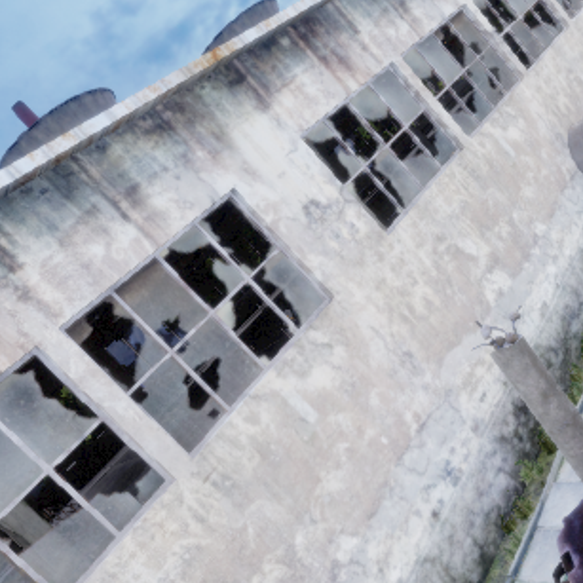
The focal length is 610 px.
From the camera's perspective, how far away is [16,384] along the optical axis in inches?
1000

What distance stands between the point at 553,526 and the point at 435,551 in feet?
6.85

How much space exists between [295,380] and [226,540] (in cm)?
259

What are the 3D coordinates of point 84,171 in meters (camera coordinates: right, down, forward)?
(-3.12, -1.86, 9.63)

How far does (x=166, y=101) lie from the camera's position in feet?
35.0

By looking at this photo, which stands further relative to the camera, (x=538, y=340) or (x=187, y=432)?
(x=187, y=432)

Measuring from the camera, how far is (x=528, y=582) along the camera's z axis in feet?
32.2

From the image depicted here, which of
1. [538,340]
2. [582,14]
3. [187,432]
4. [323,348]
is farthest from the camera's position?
[582,14]

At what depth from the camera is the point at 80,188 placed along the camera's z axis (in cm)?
952

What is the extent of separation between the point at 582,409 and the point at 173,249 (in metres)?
21.9

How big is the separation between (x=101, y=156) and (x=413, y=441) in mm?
7113

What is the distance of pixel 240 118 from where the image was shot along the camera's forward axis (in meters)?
11.3

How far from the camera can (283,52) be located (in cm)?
1227

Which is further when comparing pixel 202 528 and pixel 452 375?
pixel 452 375

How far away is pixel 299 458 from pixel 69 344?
3.83m

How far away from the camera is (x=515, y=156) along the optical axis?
14836 mm

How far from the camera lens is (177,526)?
28.5ft

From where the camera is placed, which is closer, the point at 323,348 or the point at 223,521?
the point at 223,521

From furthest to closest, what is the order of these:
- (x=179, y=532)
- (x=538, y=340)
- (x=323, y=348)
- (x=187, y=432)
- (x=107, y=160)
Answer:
(x=187, y=432) > (x=538, y=340) > (x=323, y=348) > (x=107, y=160) > (x=179, y=532)

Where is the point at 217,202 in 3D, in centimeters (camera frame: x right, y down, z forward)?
(-124, -158, 1070)

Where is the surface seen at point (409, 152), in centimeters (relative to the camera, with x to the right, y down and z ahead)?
(799, -935, 3971)

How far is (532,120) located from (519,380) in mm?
11954

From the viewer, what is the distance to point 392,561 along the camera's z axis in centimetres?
996
